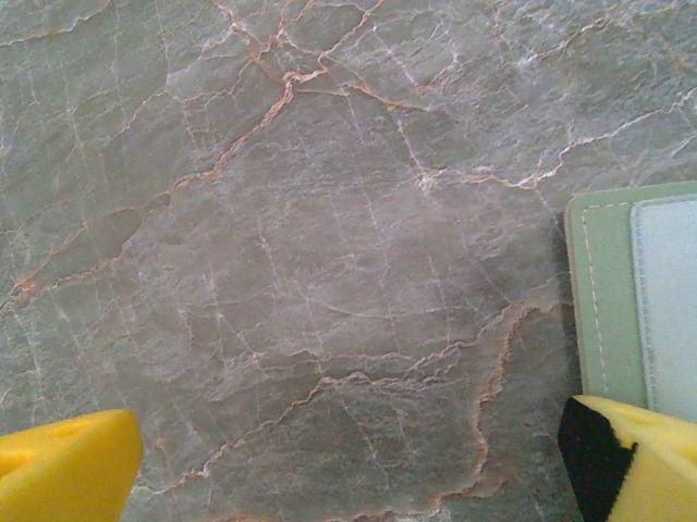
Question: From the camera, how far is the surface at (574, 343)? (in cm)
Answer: Around 10.3cm.

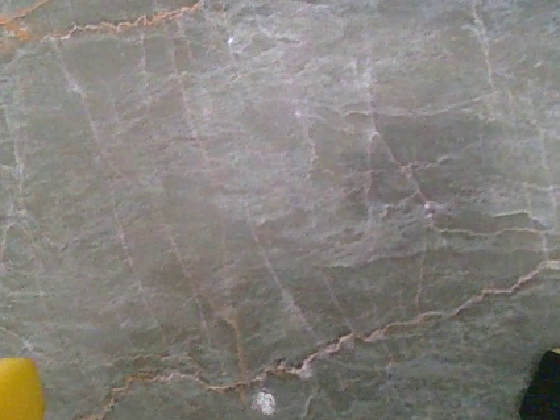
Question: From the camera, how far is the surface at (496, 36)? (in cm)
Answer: Around 9.1cm.

